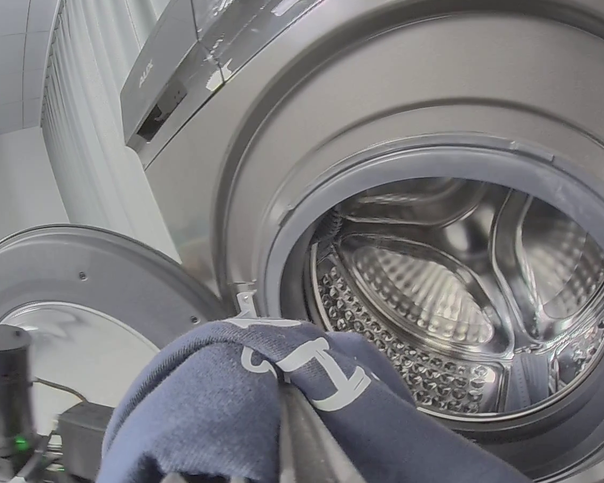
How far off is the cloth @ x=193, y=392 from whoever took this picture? 63 millimetres.
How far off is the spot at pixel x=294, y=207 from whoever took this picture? 207 millimetres.
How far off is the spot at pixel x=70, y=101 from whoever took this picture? 1686 millimetres.
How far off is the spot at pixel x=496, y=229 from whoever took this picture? 367 millimetres.
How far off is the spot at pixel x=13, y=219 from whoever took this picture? 2212 millimetres.
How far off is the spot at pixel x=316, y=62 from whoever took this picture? 152 millimetres.
